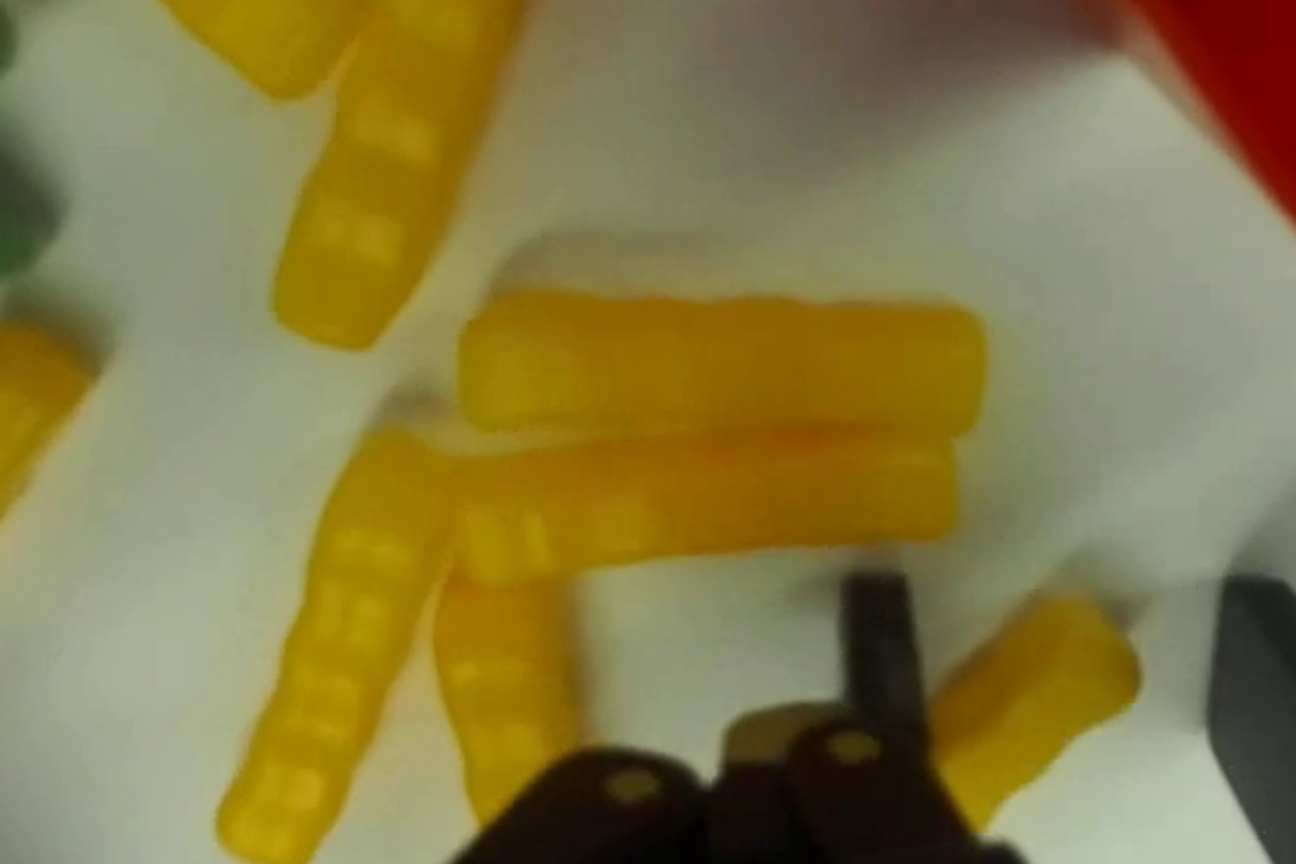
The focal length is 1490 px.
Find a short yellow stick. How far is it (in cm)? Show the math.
Location: (1034, 702)
Endpoints: (980, 646), (1067, 749)
Apparent size = √((1067 - 980)² + (749 - 646)²) = 135 px
Actual size ≈ 1.5 cm
Depth = focal length × actual size / apparent size = 1490 × 1.5 / 135 = 16.6 cm
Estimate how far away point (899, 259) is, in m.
0.155
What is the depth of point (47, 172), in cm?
15.0
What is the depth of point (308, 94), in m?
0.139
